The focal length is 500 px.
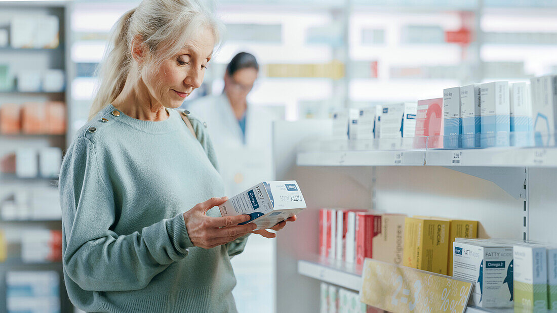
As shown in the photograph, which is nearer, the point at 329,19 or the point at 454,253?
the point at 454,253

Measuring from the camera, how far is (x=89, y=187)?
54.1 inches

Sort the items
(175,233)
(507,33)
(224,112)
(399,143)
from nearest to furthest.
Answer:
(175,233) < (399,143) < (224,112) < (507,33)

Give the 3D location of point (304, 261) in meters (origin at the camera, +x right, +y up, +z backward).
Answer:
(0.12, -0.49, -2.32)

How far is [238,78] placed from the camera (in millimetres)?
4453

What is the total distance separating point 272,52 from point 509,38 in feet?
8.25

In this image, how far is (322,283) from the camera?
2369 millimetres

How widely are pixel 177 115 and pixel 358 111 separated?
74 centimetres

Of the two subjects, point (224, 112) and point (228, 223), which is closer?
point (228, 223)

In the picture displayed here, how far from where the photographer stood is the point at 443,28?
515 cm

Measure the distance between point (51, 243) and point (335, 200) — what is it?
3.10 meters

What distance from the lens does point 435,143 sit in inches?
60.9

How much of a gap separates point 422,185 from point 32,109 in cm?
368

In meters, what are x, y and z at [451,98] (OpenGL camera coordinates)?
(0.53, 0.18, -1.53)

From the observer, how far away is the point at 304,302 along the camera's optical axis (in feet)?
7.98

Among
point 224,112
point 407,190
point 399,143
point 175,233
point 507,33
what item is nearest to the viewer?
point 175,233

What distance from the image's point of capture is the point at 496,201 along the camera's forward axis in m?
1.73

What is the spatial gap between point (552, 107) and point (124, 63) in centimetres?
124

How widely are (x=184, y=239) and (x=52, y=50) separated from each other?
12.8 ft

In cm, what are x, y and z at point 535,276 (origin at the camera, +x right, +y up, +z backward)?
(69, -32, -135)

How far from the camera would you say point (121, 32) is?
1.61m

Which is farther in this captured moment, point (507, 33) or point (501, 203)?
point (507, 33)

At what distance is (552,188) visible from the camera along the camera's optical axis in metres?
1.52
